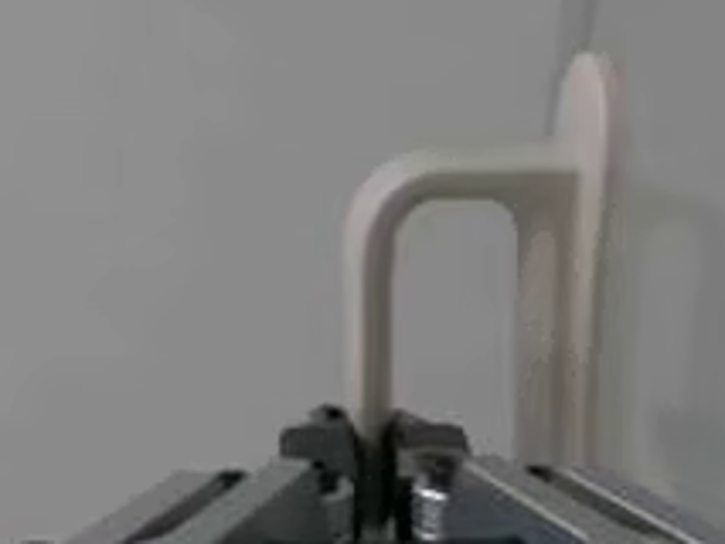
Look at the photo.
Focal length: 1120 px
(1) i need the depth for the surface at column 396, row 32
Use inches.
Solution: Close to 21.3 inches.
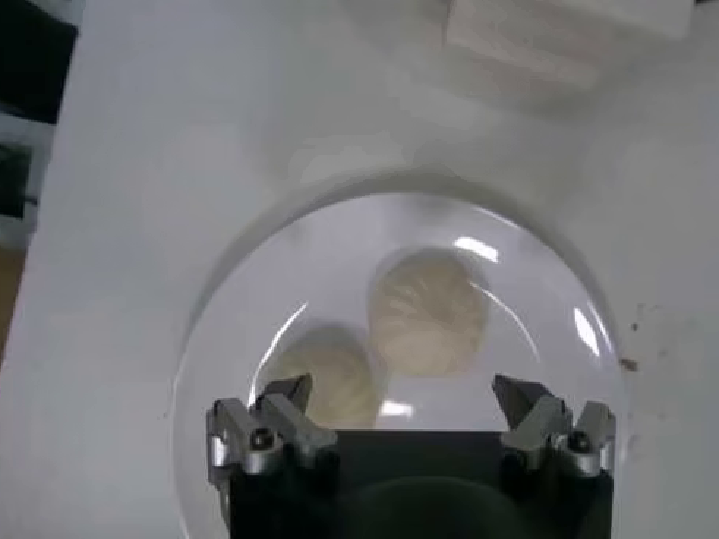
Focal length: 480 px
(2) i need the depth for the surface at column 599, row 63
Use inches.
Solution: Close to 11.4 inches.
